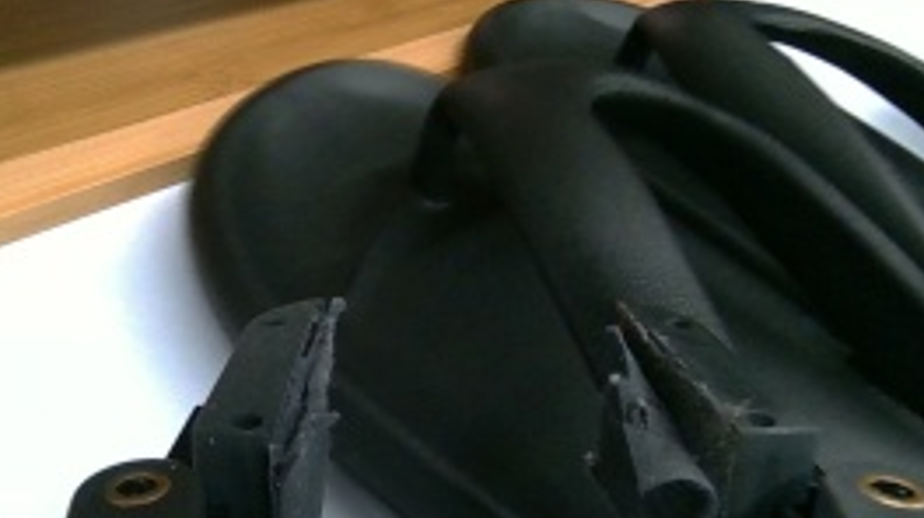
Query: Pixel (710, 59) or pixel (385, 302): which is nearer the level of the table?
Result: Pixel (385, 302).
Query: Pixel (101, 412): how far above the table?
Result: 0.0 cm.
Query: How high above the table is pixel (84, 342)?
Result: 0.0 cm.
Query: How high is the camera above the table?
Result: 15.7 cm.
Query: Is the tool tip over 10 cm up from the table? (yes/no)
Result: No.
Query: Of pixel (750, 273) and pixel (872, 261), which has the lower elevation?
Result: Pixel (750, 273).
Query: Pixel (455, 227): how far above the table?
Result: 1.9 cm.
